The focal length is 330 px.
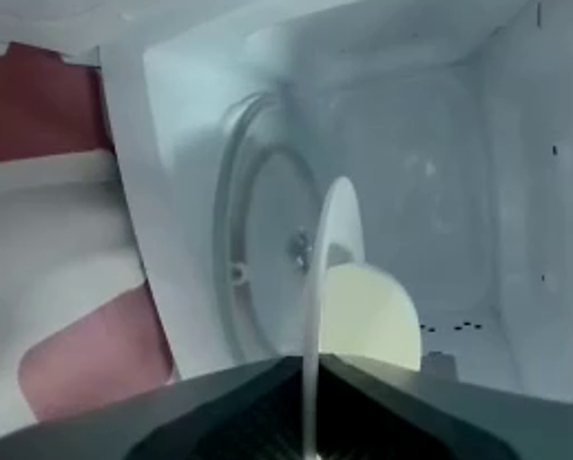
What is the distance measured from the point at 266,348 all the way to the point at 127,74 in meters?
0.170

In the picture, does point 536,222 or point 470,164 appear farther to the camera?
point 470,164

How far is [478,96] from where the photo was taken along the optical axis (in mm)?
279

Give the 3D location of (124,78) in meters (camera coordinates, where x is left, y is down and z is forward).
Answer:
(0.072, -0.065, 0.130)

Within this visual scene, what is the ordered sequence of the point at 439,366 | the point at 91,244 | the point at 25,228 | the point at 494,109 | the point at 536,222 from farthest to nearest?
the point at 439,366, the point at 494,109, the point at 536,222, the point at 91,244, the point at 25,228

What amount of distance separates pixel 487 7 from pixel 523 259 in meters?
0.214

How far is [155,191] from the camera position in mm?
142

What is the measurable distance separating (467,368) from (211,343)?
9.70 inches

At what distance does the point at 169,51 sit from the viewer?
0.132 meters

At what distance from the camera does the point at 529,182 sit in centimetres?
22.6

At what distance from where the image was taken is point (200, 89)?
0.158m

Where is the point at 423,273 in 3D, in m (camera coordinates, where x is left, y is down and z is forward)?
(-0.156, 0.051, 0.366)

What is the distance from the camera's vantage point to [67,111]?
0.136 meters

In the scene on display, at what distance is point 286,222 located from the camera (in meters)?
0.249

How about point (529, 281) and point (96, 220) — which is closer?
point (96, 220)

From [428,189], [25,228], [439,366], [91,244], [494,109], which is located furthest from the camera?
[428,189]

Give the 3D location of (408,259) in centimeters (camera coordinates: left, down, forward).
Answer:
(-13.8, 3.6, 36.9)

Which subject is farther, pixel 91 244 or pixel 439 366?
pixel 439 366

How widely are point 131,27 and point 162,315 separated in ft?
0.432

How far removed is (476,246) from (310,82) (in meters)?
0.248

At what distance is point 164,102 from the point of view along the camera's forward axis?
137 millimetres

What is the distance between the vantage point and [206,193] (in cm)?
16.0
